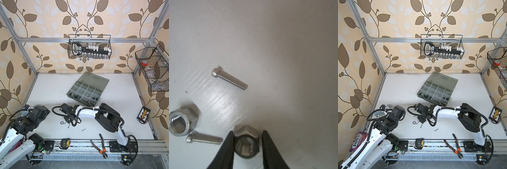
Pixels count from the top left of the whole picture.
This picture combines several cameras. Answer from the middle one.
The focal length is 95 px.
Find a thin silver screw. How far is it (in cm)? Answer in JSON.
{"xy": [204, 140], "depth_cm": 9.9}
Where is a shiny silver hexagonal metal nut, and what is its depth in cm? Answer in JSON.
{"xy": [247, 144], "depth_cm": 9.5}
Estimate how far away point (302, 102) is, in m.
0.093
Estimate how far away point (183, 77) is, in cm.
9.9
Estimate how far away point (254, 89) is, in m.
0.095
